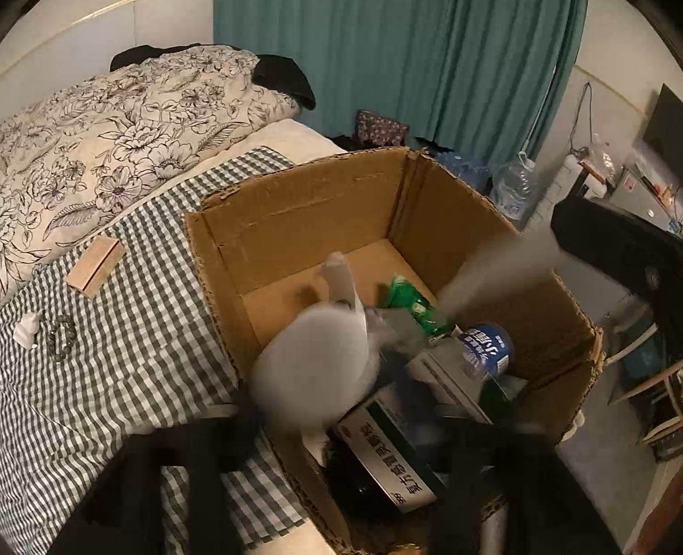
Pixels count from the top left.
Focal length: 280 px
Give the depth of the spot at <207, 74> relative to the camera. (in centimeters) about 48.8 cm
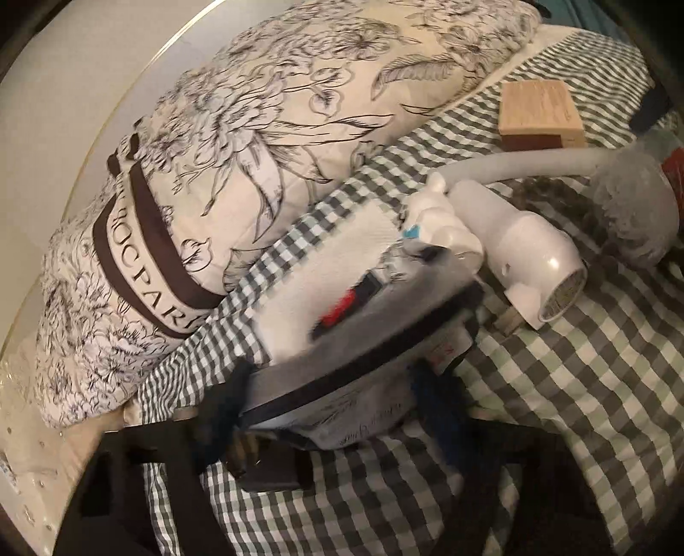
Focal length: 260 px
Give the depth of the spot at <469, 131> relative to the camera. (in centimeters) about 19.1 cm
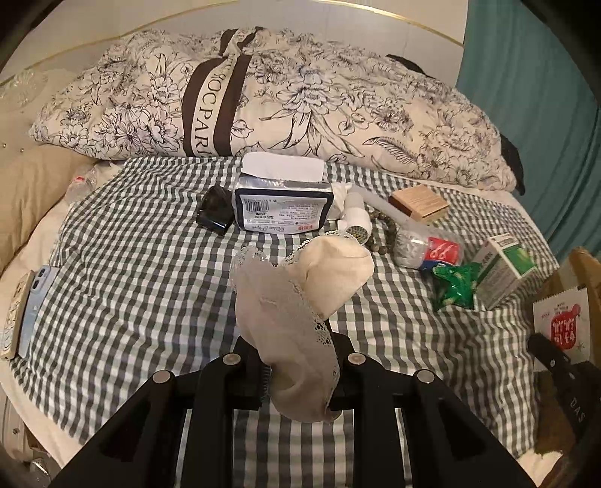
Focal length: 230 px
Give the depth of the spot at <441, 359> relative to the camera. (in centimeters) about 19.5 cm
